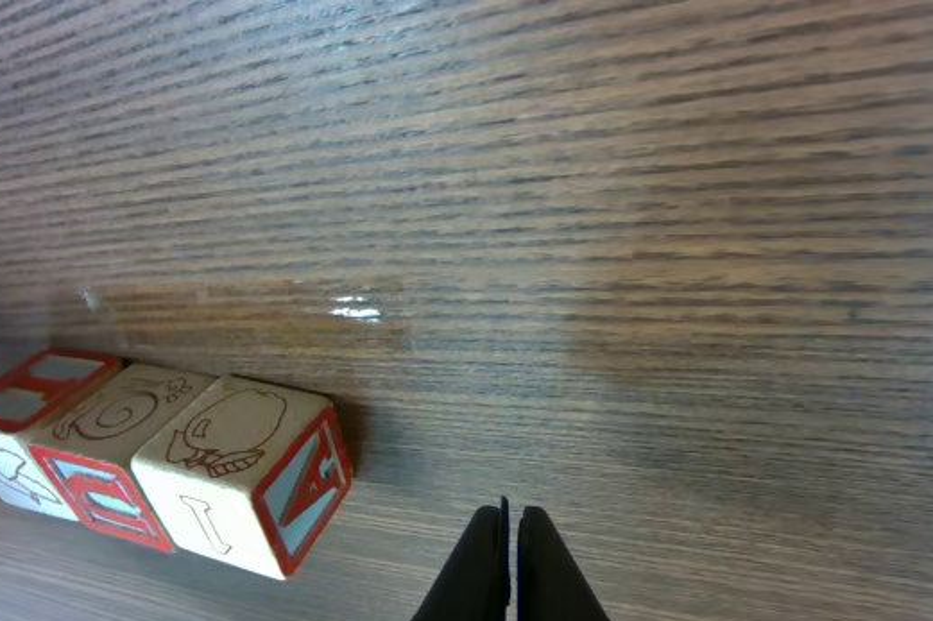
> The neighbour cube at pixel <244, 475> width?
~42 mm
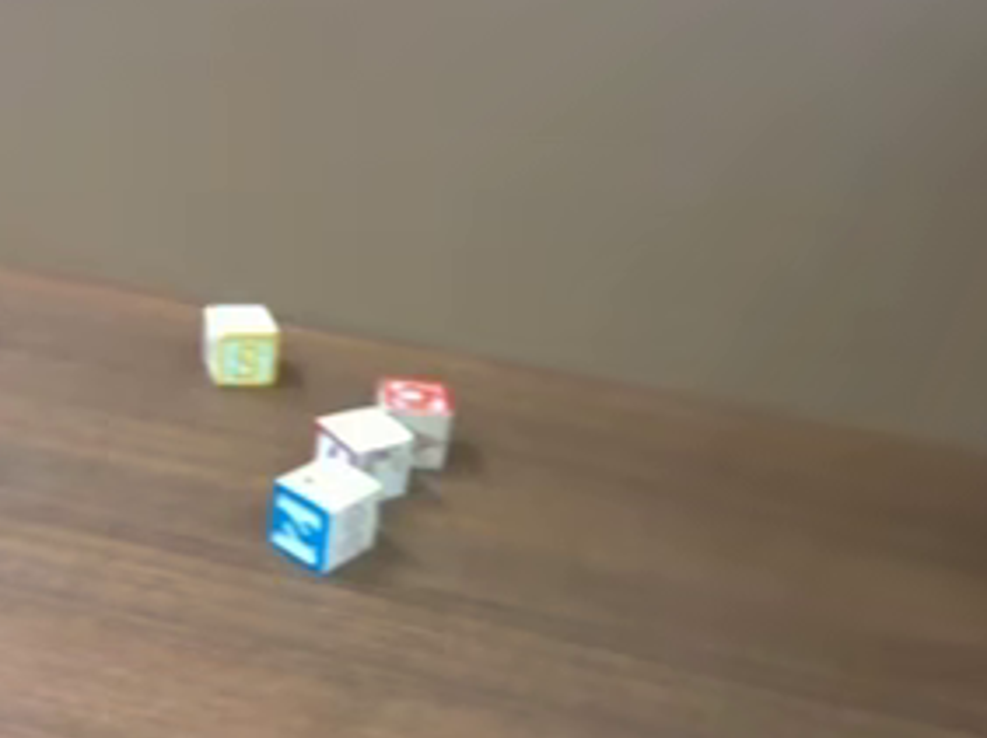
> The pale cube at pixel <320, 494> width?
~41 mm
